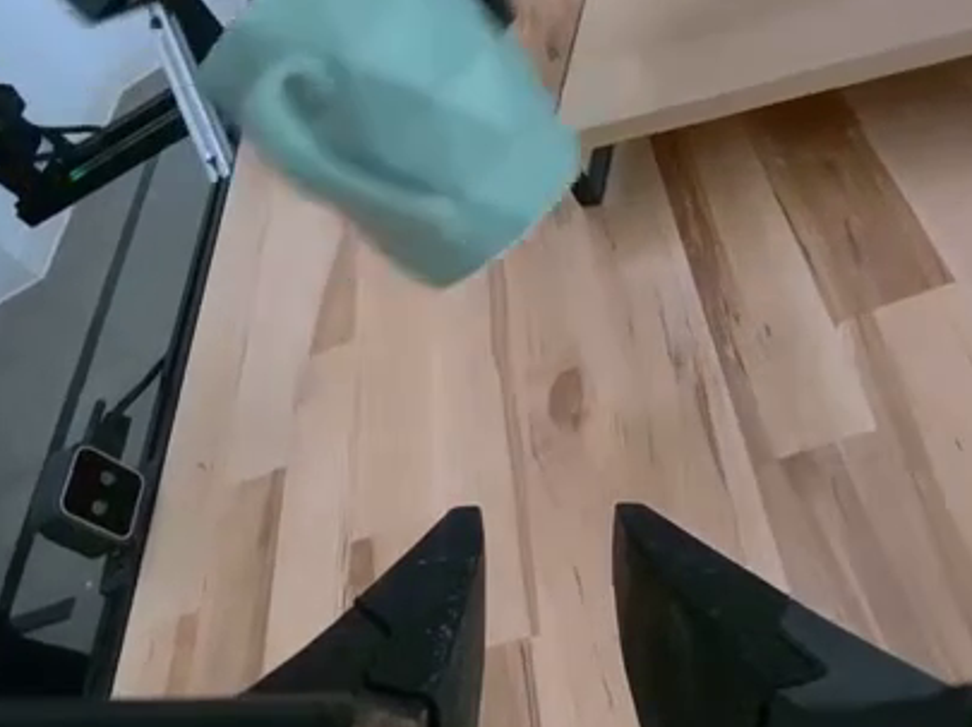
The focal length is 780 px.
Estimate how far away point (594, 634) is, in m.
0.28
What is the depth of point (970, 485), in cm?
24.4
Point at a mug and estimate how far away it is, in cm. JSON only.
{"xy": [366, 70], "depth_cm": 20.7}
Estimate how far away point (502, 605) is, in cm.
30.0
